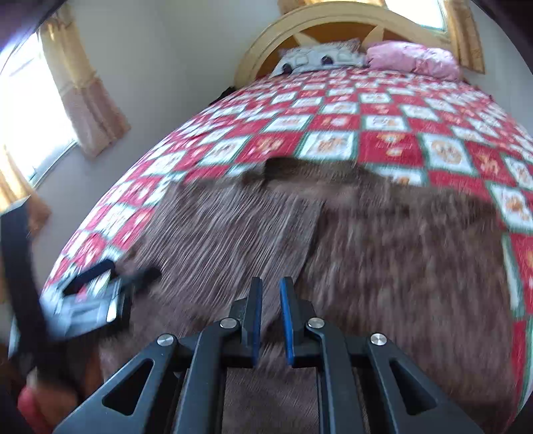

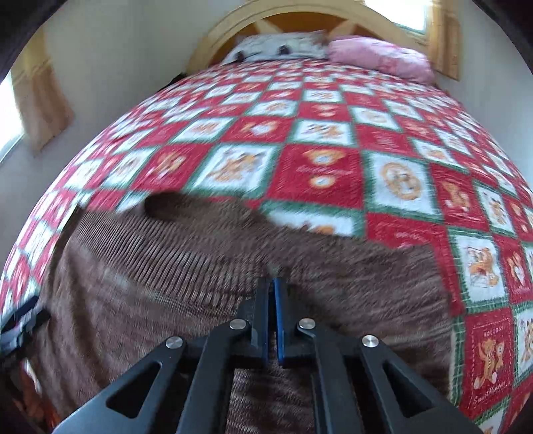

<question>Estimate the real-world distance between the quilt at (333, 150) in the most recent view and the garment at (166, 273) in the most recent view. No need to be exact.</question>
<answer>approximately 21 cm</answer>
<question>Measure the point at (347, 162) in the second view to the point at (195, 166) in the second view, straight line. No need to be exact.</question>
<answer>approximately 17 cm</answer>
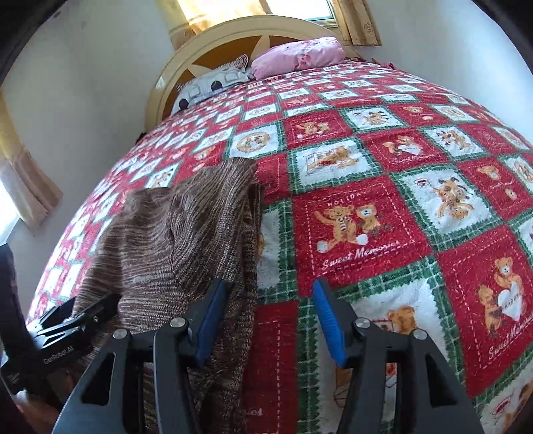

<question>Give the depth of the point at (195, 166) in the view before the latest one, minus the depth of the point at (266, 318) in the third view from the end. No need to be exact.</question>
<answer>10 cm</answer>
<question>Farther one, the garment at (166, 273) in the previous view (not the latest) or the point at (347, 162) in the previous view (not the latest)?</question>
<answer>the point at (347, 162) in the previous view (not the latest)</answer>
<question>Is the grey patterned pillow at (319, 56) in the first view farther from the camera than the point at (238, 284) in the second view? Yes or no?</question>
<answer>yes</answer>
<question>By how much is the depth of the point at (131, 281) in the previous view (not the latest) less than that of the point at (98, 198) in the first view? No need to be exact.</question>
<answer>88 cm</answer>
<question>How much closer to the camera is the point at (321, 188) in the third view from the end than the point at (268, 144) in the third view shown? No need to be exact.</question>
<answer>6 cm</answer>
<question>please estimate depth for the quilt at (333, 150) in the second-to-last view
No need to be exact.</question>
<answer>approximately 22 cm</answer>
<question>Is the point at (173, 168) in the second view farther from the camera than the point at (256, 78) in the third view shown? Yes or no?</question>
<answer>no</answer>
